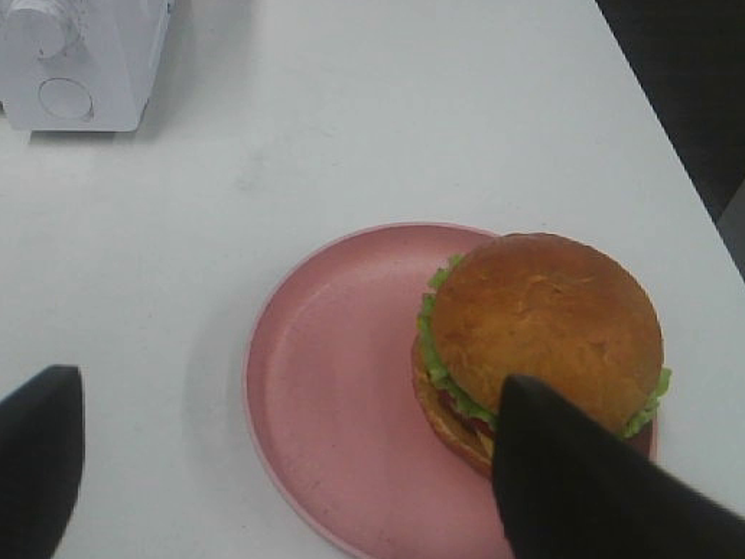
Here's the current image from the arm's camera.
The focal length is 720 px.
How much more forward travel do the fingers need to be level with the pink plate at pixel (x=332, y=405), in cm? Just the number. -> 22.6
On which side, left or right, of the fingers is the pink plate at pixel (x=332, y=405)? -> right
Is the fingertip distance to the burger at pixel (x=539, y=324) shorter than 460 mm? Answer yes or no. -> yes
